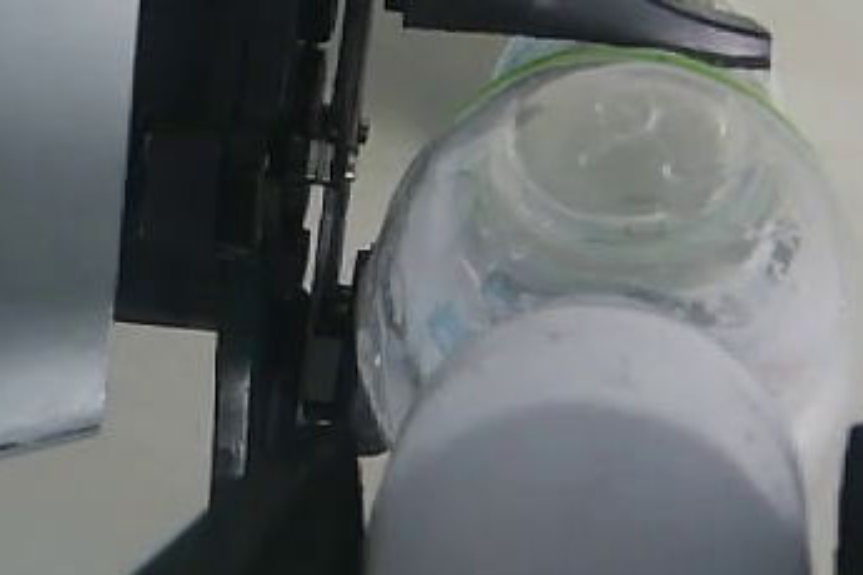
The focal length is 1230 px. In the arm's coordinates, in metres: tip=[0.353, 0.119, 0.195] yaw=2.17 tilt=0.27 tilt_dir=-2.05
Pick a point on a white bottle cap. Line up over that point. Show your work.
White bottle cap: at (591, 558)
Where the gripper would land: (608, 516)
Error right in the image ≈ 0.000 m
Error up in the image ≈ 0.002 m
Image right, in the arm's axes = (cos(yaw), sin(yaw)) = (cos(2.17), sin(2.17)) = (-0.564, 0.826)
Image up, in the arm's axes = (-sin(yaw), cos(yaw)) = (-0.826, -0.564)
Move = error right * image right + error up * image up = 0.000 * (-0.564, 0.826) + 0.002 * (-0.826, -0.564) = (-0.002, -0.001) m
Goal = tip + move = (0.353, 0.119) + (-0.002, -0.001) = (0.351, 0.118) m
Distance to move = sqrt((-0.002)^2 + (-0.001)^2) = 0.002 m
Lined up to begin with (within 0.02 m)? 0.002 < 0.02, so yes
